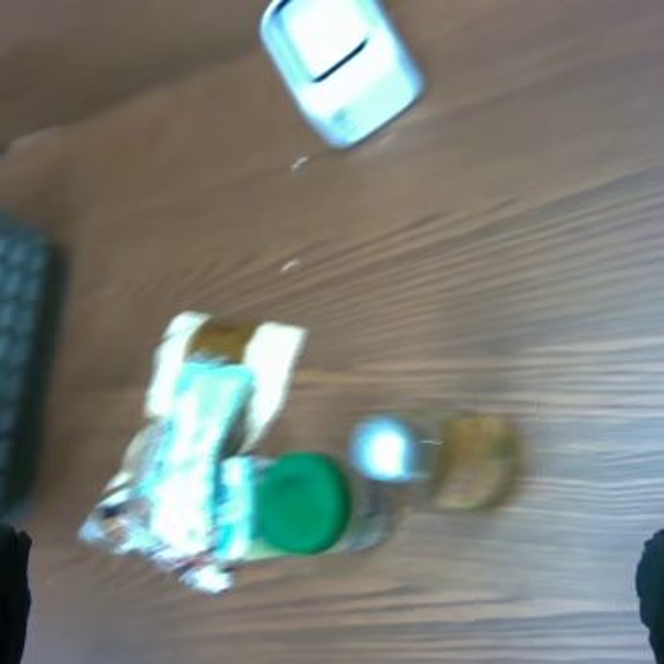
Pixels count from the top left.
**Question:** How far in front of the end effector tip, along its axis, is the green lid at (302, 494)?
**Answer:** 9.6 in

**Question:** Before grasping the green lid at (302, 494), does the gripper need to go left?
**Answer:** yes

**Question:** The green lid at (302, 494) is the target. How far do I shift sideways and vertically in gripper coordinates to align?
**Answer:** 1.2 in left, 7.3 in down

